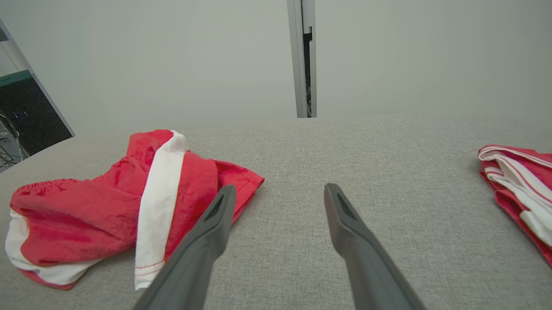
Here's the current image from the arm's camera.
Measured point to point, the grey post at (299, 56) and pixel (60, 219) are 64 cm apart.
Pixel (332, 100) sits 71 cm from the camera.
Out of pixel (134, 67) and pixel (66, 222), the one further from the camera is pixel (134, 67).
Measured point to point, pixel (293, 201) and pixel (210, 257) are 16 cm apart.
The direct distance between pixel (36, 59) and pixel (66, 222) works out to 98 cm.
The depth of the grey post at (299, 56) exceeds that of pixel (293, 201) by 43 cm.
